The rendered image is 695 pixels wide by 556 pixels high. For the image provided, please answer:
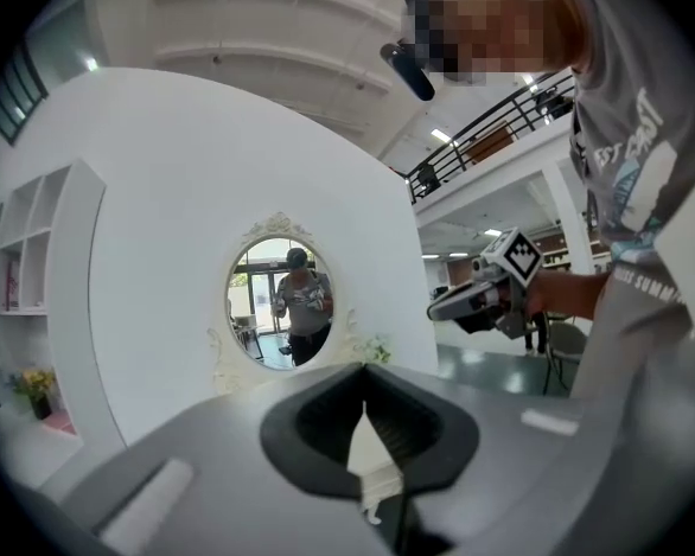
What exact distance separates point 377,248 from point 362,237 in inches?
4.52

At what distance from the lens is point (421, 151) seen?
501.6cm

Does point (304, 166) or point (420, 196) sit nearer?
point (304, 166)

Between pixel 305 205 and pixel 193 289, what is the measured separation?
61.8cm

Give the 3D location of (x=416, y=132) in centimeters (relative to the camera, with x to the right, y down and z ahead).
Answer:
(205.0, -442.9, 426.3)

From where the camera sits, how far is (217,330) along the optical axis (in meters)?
0.613

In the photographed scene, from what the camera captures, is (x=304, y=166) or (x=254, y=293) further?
(x=304, y=166)

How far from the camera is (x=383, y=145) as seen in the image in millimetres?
4729

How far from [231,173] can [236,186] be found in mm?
83

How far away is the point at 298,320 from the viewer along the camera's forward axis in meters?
0.772

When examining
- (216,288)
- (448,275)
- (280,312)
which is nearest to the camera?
(216,288)

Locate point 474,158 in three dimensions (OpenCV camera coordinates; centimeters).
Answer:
(226.7, -216.3, 240.1)

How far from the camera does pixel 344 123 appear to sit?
4723 millimetres

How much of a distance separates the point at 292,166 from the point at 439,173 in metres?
3.837

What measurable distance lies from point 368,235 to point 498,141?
10.380ft

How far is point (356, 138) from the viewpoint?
535.7cm

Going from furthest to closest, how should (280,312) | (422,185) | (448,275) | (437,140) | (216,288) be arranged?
(448,275)
(437,140)
(422,185)
(280,312)
(216,288)

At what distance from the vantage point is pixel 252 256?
70.6cm

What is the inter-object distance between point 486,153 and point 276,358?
154.70 inches

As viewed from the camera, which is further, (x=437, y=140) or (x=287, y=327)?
(x=437, y=140)

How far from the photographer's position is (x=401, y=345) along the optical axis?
39.36 inches

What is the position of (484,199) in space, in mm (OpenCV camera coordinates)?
(2306, -1331, 2405)

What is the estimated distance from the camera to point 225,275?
642 mm
